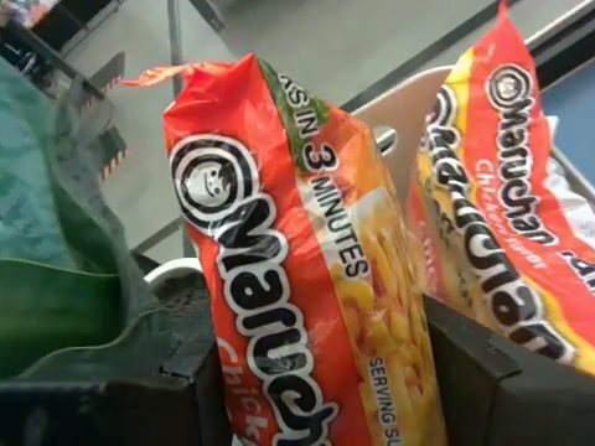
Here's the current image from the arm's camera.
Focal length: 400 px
Question: What distance separates point x=498, y=175 from the orange Maruchan chicken packet located at x=303, y=284? (Unit: mm) Roughly is fine. Say it as you would aloud.
Answer: eighty-eight millimetres

Question: Roughly how far is point x=515, y=166 from point x=308, y=115 in the actual scene? (Unit: mm) Roughly is fine. Say it as you would aloud.
Answer: eighty-four millimetres

Question: Of the two, point x=289, y=30 and point x=203, y=388, which is closest to the camera?
Answer: point x=203, y=388

Question: Tell me the distance between the camera and the orange Maruchan chicken packet located at x=303, y=284. (Unit: mm) Roughly is fine. Say it as you would aloud.
Answer: sixty-four millimetres

Question: Depth estimate for point x=308, y=115, please. (Unit: mm) Roughly is fine. Say it as you would aloud.
Answer: seventy-one millimetres

Question: Quick sanity check: point x=515, y=166 more than 300 millimetres out from the camera? Write 1 for yes and 0 for no.
Answer: 0

Question: Is the separation between point x=446, y=399 and the camera under 100 millimetres? Write 1 for yes and 0 for no.
Answer: 1

